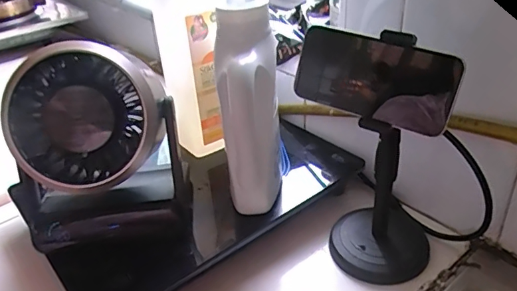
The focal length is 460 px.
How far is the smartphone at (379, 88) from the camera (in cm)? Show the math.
Edge pixels: (299, 60), (455, 99)
Physical size across the view ≈ 14.2 cm
Size in pixels = √((455 - 299)² + (99 - 60)²) = 161 px
Depth = focal length · physical size / size in pixels = 460 · 14.2 / 161 = 40.6 cm
